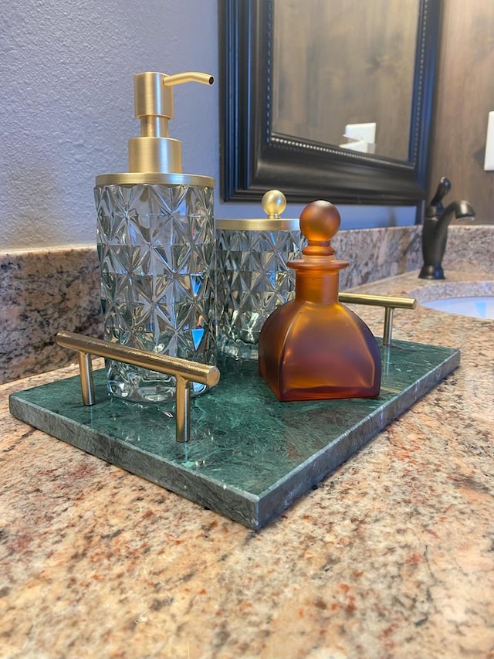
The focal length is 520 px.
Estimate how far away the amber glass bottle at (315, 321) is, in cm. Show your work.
Edges: (313, 201), (322, 399)
Actual span ≈ 14.1 cm
Span in the image = √((322 - 313)² + (399 - 201)²) = 198 px
Distance from the camera = focal length · actual span / span in the image = 520 · 14.1 / 198 = 37.0 cm
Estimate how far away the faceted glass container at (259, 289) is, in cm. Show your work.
Edges: (255, 219), (255, 359)
Actual span ≈ 12.7 cm
Span in the image = 359 - 219 = 140 px
Distance from the camera = focal length · actual span / span in the image = 520 · 12.7 / 140 = 47.2 cm
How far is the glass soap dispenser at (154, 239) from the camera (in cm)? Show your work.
Edges: (152, 72), (156, 402)
Actual span ≈ 23.4 cm
Span in the image = √((156 - 152)² + (402 - 72)²) = 330 px
Distance from the camera = focal length · actual span / span in the image = 520 · 23.4 / 330 = 36.9 cm
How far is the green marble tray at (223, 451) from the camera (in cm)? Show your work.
Edges: (8, 409), (459, 363)
Actual span ≈ 27.9 cm
Span in the image = √((459 - 8)² + (409 - 363)²) = 453 px
Distance from the camera = focal length · actual span / span in the image = 520 · 27.9 / 453 = 32.0 cm
